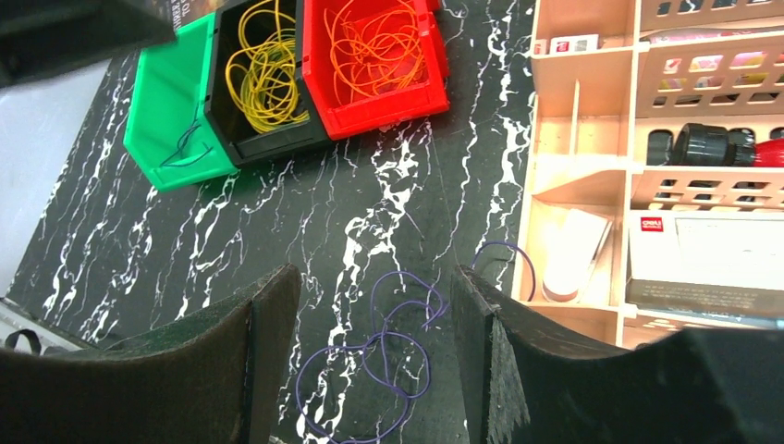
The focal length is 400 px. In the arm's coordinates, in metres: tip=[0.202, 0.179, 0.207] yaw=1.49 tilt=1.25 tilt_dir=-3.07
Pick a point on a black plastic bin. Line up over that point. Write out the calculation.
Black plastic bin: at (251, 147)
Where the gripper would land: (484, 323)
Error right in the image ≈ -0.218 m
Error up in the image ≈ 0.188 m
Image right, in the arm's axes = (cos(yaw), sin(yaw)) = (cos(1.49), sin(1.49)) = (0.081, 0.997)
Image up, in the arm's axes = (-sin(yaw), cos(yaw)) = (-0.997, 0.081)
Move = error right * image right + error up * image up = -0.218 * (0.081, 0.997) + 0.188 * (-0.997, 0.081) = (-0.205, -0.202) m
Goal = tip + move = (0.202, 0.179) + (-0.205, -0.202) = (-0.003, -0.023) m
Distance to move = sqrt((-0.205)^2 + (-0.202)^2) = 0.288 m
Lined up already (within 0.02 m)? 0.288 >= 0.02, so no
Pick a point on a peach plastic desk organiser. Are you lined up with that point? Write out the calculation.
Peach plastic desk organiser: at (606, 101)
Where the gripper would land: (484, 323)
Error right in the image ≈ 0.111 m
Error up in the image ≈ 0.151 m
Image right, in the arm's axes = (cos(yaw), sin(yaw)) = (cos(1.49), sin(1.49)) = (0.081, 0.997)
Image up, in the arm's axes = (-sin(yaw), cos(yaw)) = (-0.997, 0.081)
Move = error right * image right + error up * image up = 0.111 * (0.081, 0.997) + 0.151 * (-0.997, 0.081) = (-0.142, 0.123) m
Goal = tip + move = (0.202, 0.179) + (-0.142, 0.123) = (0.060, 0.302) m
Distance to move = sqrt((-0.142)^2 + 0.123^2) = 0.188 m
Lined up (within 0.02 m)? 0.188 >= 0.02, so no
